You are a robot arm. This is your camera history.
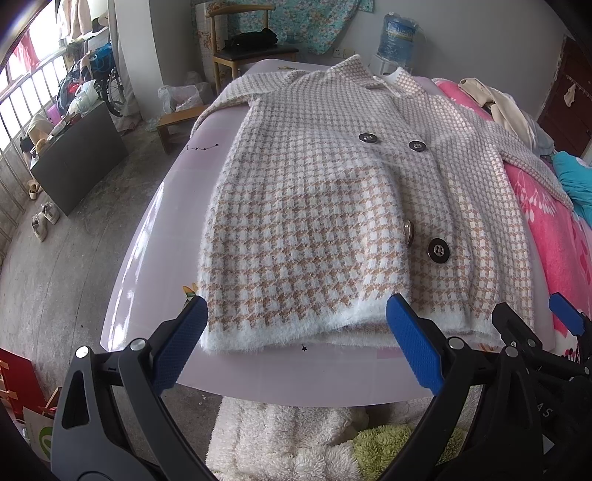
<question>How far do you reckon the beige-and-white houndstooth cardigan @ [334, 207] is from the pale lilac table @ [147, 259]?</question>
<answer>Going straight from the beige-and-white houndstooth cardigan @ [334, 207] to the pale lilac table @ [147, 259] covers 199 mm.</answer>
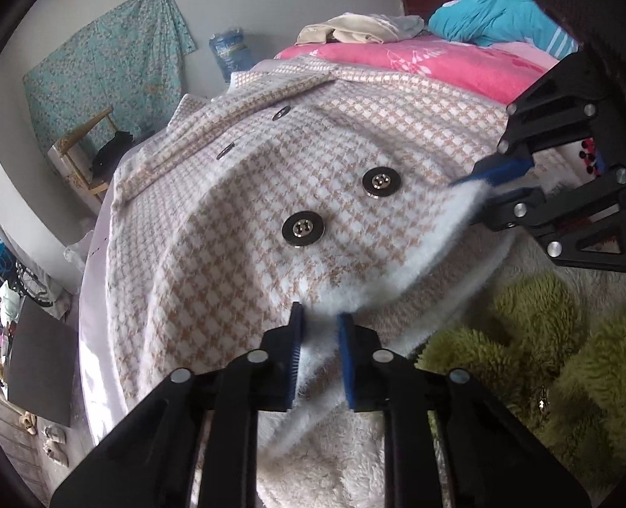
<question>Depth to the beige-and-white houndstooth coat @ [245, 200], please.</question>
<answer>The range from the camera to the beige-and-white houndstooth coat @ [245, 200] is 182 mm.</answer>
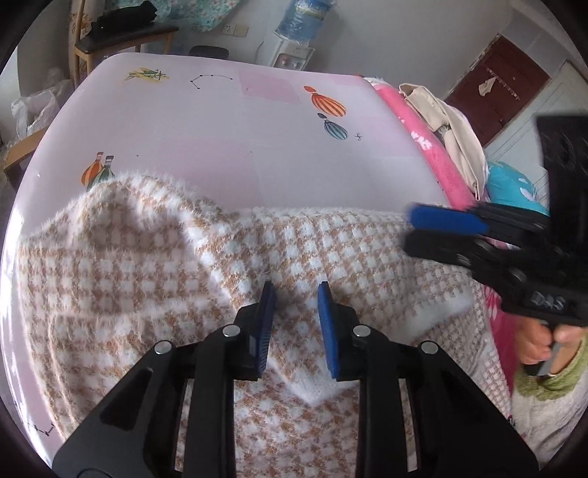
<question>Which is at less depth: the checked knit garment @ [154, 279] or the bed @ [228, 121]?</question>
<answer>Between the bed @ [228, 121] and the checked knit garment @ [154, 279], the nearer to the camera turns out to be the checked knit garment.</answer>
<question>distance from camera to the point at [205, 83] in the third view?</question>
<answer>The point at [205, 83] in the third view appears at a camera distance of 251 mm.</answer>
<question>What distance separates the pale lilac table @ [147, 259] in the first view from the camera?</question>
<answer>Looking through the camera, the pale lilac table @ [147, 259] in the first view is about 200 mm away.</answer>
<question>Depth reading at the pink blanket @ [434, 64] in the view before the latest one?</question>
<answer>The estimated depth of the pink blanket @ [434, 64] in the view before the latest one from the camera is 297 mm.</answer>
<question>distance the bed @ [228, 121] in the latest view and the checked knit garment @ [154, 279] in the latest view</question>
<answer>distance from the bed @ [228, 121] in the latest view to the checked knit garment @ [154, 279] in the latest view is roughly 199 mm</answer>
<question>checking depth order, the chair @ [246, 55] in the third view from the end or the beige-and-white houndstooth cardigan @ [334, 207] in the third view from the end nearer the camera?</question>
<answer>For the chair @ [246, 55] in the third view from the end versus the beige-and-white houndstooth cardigan @ [334, 207] in the third view from the end, closer to the camera is the beige-and-white houndstooth cardigan.</answer>
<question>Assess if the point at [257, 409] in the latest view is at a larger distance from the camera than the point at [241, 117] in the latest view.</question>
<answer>No</answer>
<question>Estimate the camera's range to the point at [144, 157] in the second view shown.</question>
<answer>Seen from the camera, the point at [144, 157] in the second view shown lies at a depth of 305 mm.</answer>
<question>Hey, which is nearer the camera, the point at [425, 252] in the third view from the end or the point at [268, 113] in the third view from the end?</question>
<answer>Looking at the point at [425, 252] in the third view from the end and the point at [268, 113] in the third view from the end, the camera sits closer to the point at [425, 252] in the third view from the end.</answer>
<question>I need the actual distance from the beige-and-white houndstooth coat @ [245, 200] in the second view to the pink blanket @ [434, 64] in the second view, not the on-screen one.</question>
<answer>Measured point to point, the beige-and-white houndstooth coat @ [245, 200] in the second view and the pink blanket @ [434, 64] in the second view are 392 mm apart.</answer>
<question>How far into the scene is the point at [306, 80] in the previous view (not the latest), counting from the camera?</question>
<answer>The camera is separated from the point at [306, 80] in the previous view (not the latest) by 316 mm.</answer>
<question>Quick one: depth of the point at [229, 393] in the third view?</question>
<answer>From where the picture was taken, the point at [229, 393] in the third view is about 52 mm away.</answer>
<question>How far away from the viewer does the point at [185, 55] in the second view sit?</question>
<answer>Measured from the camera, the point at [185, 55] in the second view is 1228 mm away.</answer>
